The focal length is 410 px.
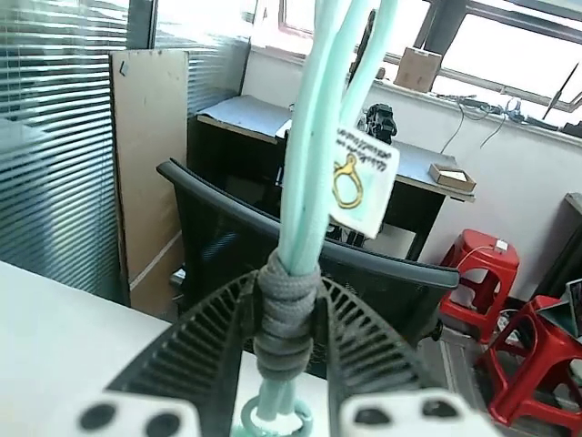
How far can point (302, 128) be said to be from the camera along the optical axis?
109 mm

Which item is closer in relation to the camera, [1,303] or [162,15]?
[1,303]

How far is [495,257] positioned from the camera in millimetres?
1873

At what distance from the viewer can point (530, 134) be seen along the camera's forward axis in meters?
1.93

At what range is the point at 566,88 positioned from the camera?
76.51 inches

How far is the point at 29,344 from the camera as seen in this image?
50.6cm

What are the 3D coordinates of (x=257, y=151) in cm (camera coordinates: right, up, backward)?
(-19.5, 30.7, -187.1)

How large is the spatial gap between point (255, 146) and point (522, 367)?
1417 mm

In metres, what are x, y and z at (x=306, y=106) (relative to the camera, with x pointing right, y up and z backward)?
(0.001, 0.029, -0.107)

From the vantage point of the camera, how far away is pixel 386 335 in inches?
4.04

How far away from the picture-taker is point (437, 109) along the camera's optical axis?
6.400ft

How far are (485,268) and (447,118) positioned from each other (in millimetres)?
721

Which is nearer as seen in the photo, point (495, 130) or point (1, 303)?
point (1, 303)

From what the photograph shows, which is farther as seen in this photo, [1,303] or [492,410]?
[492,410]

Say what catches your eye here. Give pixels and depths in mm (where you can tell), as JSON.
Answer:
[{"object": "mint-green translucent mesh pouch", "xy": [306, 137]}, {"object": "grey fabric wrap", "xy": [283, 318], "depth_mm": 122}]

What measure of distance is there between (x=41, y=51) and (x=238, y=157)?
1070 mm

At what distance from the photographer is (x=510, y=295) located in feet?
7.48

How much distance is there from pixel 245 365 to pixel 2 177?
0.72m
